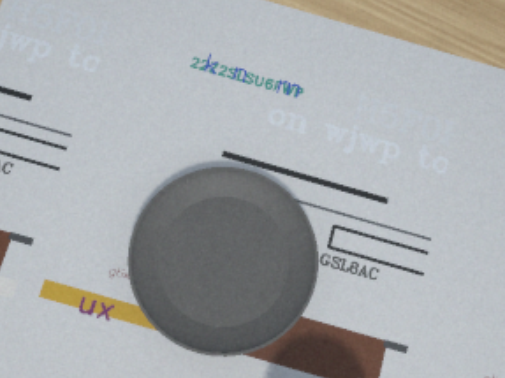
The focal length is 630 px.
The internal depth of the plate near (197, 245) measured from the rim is 12 millimetres.
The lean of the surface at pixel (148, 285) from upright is 63 degrees.
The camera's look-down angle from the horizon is 76 degrees.
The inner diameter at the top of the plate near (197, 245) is 150 millimetres.
